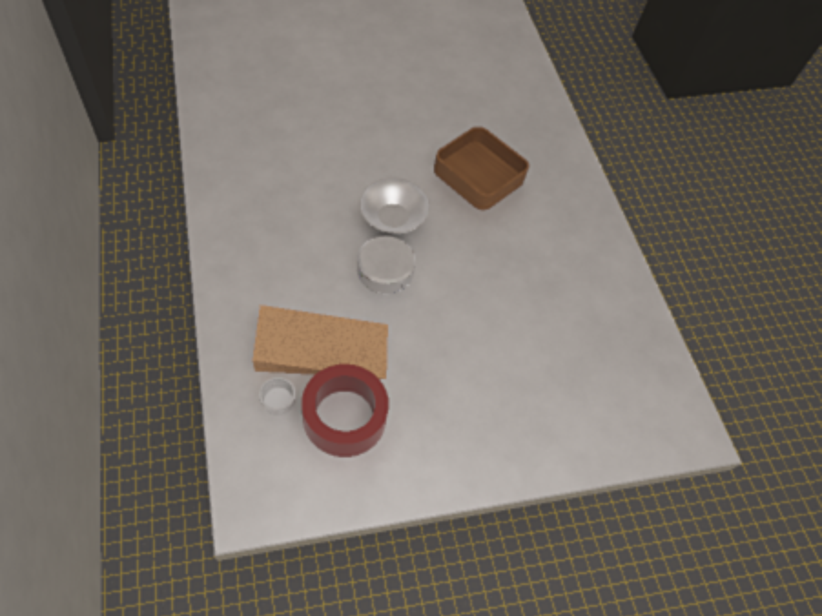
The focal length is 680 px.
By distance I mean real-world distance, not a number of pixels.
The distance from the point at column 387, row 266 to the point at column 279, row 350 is 20.0 centimetres.
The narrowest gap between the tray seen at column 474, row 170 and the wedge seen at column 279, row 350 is 26.1 centimetres.
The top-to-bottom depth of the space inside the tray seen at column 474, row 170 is 2.9 centimetres.
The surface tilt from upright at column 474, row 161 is 90 degrees.
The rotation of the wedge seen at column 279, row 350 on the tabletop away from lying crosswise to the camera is 0 degrees.
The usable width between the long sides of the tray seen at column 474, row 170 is 10.2 centimetres.
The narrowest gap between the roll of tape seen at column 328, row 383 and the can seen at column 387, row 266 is 14.5 centimetres.
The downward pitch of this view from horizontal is 57 degrees.
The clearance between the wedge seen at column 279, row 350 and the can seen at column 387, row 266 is 4.9 centimetres.
